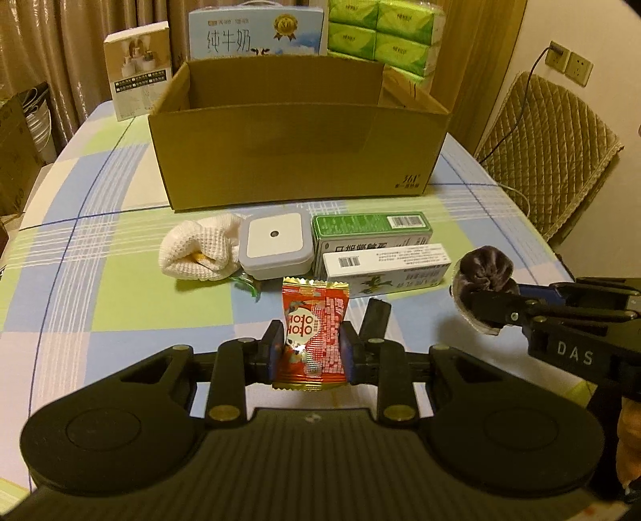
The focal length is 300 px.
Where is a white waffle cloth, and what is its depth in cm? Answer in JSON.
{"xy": [212, 237], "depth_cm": 24.9}
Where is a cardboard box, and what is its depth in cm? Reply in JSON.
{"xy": [136, 55], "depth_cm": 39.6}
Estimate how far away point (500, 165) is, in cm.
80.8
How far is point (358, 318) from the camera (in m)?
0.267
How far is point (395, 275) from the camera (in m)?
0.267
